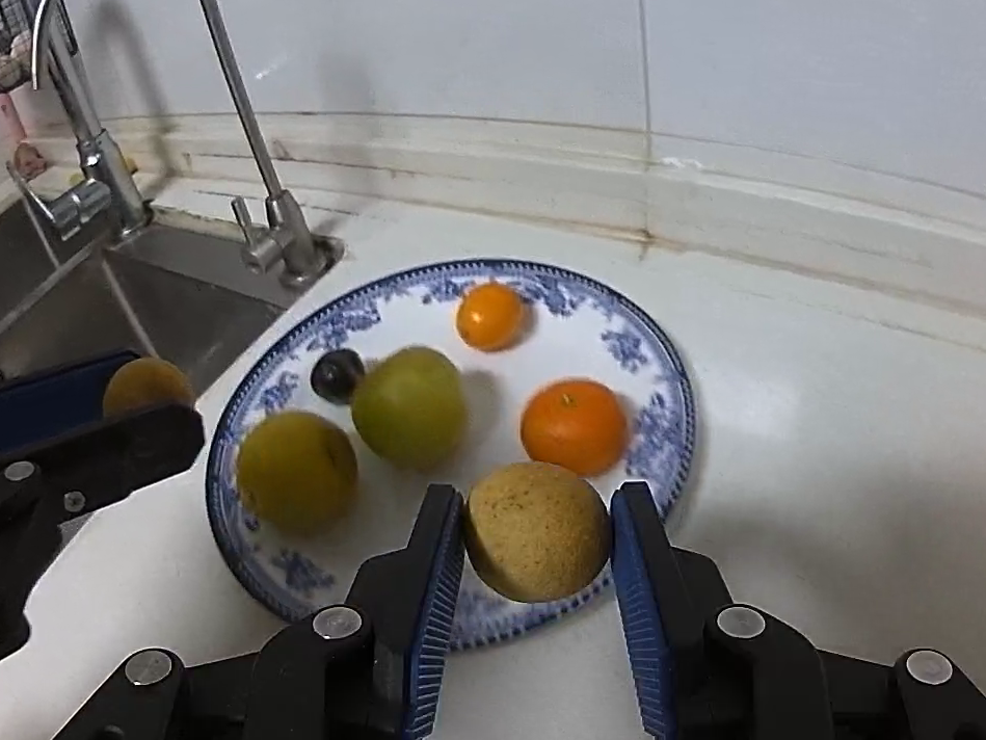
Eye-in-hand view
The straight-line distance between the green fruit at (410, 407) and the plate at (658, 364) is 11.0 centimetres.
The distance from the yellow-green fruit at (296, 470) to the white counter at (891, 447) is 24.3 centimetres.
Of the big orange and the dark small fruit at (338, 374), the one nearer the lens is the big orange.
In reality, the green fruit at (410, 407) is 4.7 centimetres wide.
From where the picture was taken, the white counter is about 24.2 centimetres away.
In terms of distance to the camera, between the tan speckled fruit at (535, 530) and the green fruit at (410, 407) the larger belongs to the green fruit.
